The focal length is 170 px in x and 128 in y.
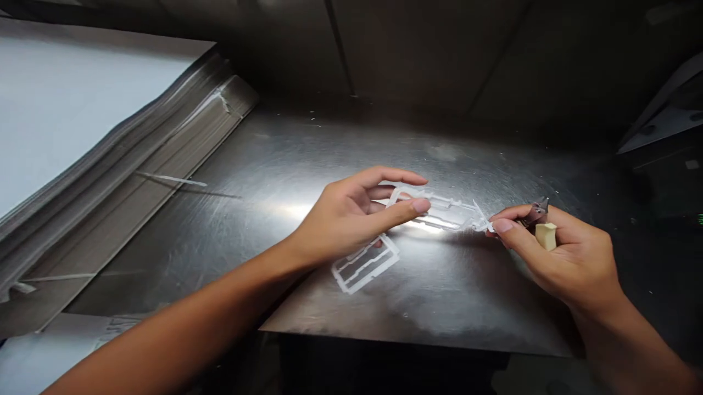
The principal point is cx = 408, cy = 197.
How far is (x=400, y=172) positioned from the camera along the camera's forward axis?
0.16 metres

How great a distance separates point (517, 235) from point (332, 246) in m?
0.16

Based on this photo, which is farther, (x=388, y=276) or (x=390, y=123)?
(x=390, y=123)

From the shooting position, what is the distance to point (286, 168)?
0.29 meters

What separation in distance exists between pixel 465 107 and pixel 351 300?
495 millimetres

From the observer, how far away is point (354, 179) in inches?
5.93

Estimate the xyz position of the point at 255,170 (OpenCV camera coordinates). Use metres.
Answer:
(-0.254, -0.060, 0.289)

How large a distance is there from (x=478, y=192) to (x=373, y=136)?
0.786ft

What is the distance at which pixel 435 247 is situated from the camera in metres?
0.26

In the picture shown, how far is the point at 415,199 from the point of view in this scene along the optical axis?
0.15 metres

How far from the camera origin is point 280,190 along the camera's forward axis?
0.28m

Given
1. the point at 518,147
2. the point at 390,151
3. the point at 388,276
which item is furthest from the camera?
the point at 518,147

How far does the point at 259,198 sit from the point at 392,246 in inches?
9.64

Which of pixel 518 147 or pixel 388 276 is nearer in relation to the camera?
pixel 388 276

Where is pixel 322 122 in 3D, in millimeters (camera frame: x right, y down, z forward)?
(-169, -195, 343)

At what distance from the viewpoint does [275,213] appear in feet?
0.85

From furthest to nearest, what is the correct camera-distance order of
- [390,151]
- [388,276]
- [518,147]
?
[518,147], [390,151], [388,276]

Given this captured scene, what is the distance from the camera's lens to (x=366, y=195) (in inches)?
6.96

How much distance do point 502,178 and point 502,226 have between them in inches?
7.75

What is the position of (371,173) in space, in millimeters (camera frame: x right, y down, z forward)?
(-33, -28, 155)

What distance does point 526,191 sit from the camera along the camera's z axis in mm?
319

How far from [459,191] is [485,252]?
13.2 centimetres
